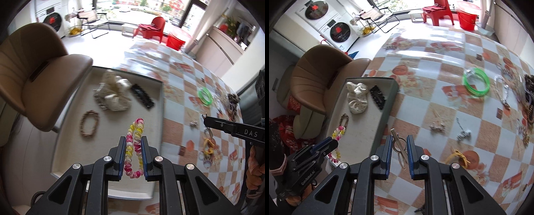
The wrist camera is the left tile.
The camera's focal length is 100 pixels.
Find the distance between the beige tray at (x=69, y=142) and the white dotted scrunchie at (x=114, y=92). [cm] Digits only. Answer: 15.8
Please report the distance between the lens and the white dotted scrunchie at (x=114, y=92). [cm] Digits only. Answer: 24.0
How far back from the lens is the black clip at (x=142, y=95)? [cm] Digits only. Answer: 26.6
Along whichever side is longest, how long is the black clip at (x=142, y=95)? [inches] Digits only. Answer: 3.2
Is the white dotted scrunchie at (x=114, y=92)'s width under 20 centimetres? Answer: Yep.
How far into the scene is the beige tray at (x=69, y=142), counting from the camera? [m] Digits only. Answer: 0.190
